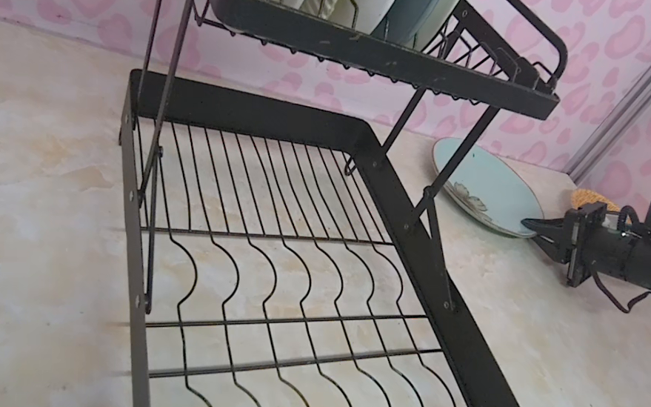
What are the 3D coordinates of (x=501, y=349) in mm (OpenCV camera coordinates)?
(194, 151, 537)

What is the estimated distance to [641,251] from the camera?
1.947 ft

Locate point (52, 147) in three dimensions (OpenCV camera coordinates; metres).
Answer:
(-0.255, -0.049, 0.474)

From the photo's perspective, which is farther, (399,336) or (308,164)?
(308,164)

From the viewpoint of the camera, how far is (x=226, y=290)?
0.439m

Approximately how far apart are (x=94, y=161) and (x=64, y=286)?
0.142 metres

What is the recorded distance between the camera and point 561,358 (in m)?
0.571

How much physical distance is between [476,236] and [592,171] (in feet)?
1.551

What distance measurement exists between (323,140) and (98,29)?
0.311m

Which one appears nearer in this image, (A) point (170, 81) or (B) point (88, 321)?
(A) point (170, 81)

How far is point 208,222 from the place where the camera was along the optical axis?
1.566ft

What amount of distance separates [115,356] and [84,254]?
0.092m

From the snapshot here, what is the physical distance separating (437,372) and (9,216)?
15.52 inches

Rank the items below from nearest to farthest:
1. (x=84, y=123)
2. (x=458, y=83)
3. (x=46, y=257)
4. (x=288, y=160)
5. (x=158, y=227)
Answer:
(x=458, y=83) < (x=46, y=257) < (x=158, y=227) < (x=84, y=123) < (x=288, y=160)

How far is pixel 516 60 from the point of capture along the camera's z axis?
0.414 meters

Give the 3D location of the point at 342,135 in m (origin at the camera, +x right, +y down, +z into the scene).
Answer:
(0.021, -0.078, 0.620)

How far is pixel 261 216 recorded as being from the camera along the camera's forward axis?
524 millimetres

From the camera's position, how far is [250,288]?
452mm

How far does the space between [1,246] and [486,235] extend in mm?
562

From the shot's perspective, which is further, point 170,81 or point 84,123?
point 84,123

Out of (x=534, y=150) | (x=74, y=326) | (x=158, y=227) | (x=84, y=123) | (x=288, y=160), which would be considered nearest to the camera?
(x=74, y=326)

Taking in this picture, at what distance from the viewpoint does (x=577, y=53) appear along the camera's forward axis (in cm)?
83.4

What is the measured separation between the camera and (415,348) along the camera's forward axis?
47.6cm
